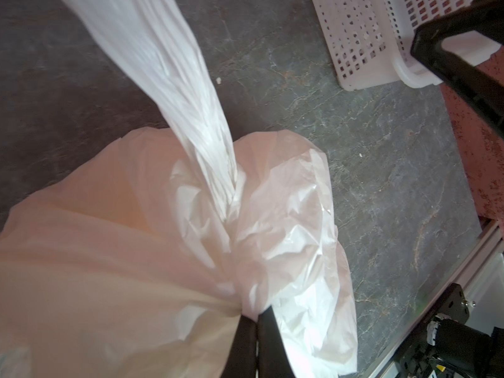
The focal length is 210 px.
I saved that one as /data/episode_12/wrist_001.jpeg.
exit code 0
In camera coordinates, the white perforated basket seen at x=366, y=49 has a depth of 243 millimeters.
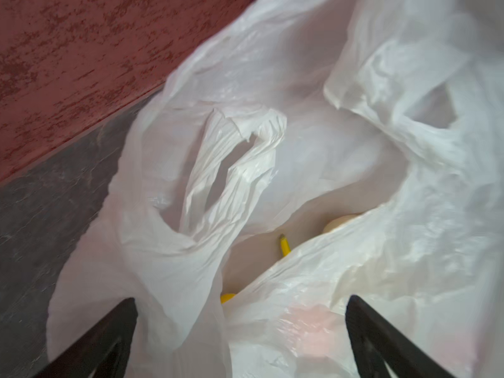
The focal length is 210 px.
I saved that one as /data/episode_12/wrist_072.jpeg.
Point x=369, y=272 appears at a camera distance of 219 millimeters.
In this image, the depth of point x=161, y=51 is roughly 379 millimeters.
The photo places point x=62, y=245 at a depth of 301 millimeters.
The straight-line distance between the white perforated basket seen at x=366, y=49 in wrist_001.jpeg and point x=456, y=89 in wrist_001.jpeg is 167 millimeters.
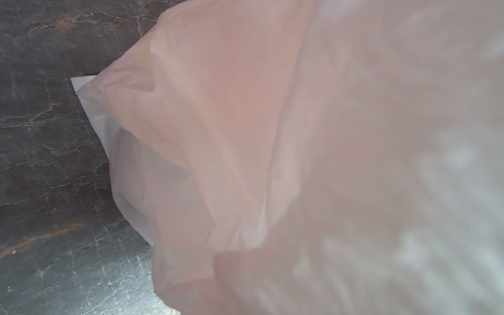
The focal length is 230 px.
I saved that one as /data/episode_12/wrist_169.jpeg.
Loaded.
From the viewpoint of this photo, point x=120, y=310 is 197 millimeters away.
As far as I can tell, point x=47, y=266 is 180 millimeters from the camera.
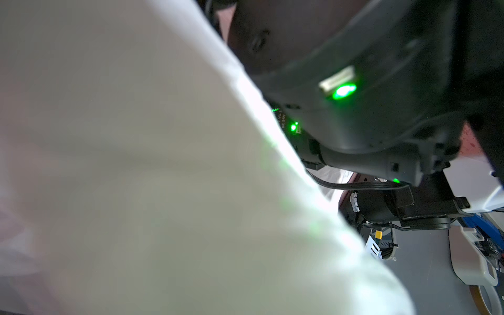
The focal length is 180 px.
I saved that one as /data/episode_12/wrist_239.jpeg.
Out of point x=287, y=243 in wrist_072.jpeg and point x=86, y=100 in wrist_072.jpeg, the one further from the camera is point x=86, y=100 in wrist_072.jpeg.
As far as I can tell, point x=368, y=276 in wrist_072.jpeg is 218 millimeters from the camera.
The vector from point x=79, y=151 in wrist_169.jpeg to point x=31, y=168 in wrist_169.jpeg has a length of 34 millimeters.
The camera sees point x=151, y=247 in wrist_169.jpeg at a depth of 208 millimeters.
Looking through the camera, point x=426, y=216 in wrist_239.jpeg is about 221 millimeters away.
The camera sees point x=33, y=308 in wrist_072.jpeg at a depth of 273 millimeters.
